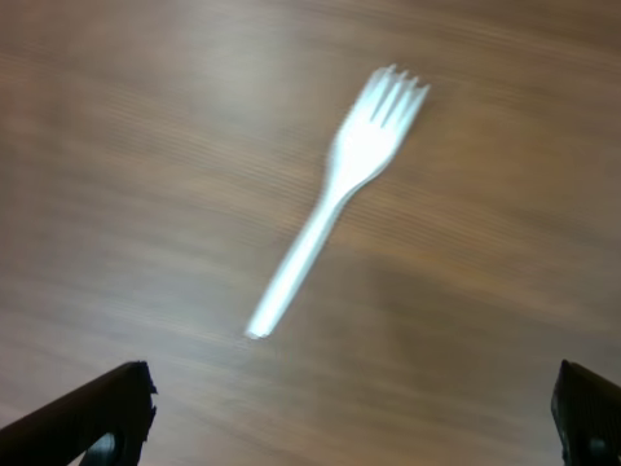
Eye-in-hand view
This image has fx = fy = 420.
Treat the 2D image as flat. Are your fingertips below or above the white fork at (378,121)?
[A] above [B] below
[B] below
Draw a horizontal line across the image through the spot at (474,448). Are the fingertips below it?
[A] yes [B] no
[B] no
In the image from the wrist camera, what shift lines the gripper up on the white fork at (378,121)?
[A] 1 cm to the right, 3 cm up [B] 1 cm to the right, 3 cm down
[A] 1 cm to the right, 3 cm up
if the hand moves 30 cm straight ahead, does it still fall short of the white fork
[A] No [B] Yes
[A] No
